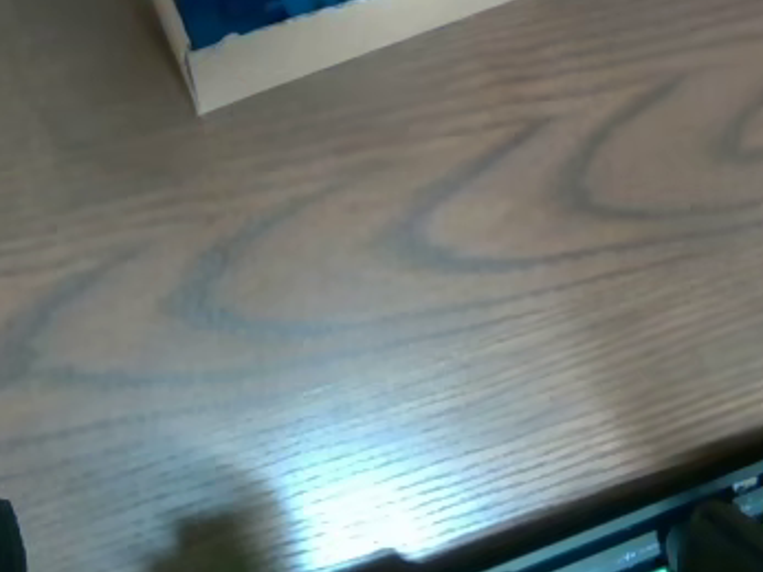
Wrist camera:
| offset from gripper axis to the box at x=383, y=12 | 0.02 meters to the right, 0.04 meters up |
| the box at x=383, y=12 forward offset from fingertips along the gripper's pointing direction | 0.25 meters |
